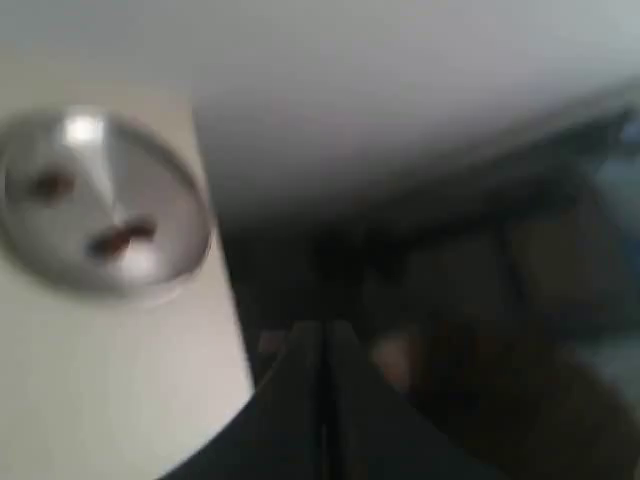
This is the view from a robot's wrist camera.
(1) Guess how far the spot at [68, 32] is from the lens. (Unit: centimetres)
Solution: Around 44.6 centimetres.
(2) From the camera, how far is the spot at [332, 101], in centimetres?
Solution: I'd say 66.0 centimetres.
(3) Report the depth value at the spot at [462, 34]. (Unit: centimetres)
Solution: It's roughly 59.2 centimetres from the lens.
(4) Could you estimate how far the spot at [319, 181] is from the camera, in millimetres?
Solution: Looks like 907 millimetres.
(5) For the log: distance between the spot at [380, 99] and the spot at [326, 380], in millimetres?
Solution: Roughly 628 millimetres in a straight line.
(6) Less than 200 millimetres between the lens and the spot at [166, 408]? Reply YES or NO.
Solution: NO
